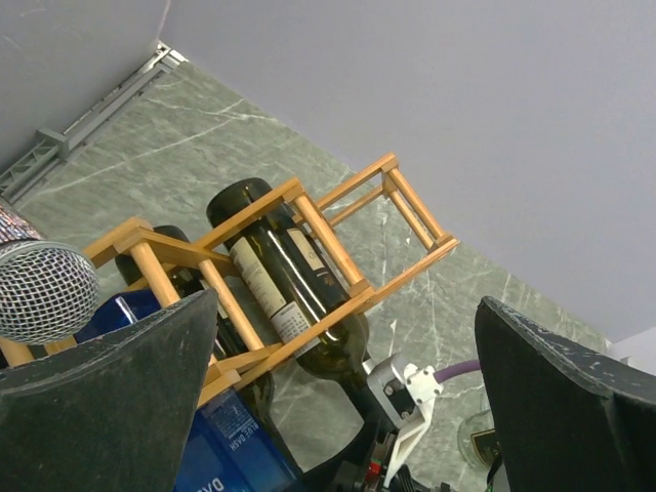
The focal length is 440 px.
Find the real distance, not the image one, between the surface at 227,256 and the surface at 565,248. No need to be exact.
72 cm
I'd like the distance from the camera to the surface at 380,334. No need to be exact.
68 cm
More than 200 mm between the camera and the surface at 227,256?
yep
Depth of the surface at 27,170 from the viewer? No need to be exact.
54 cm
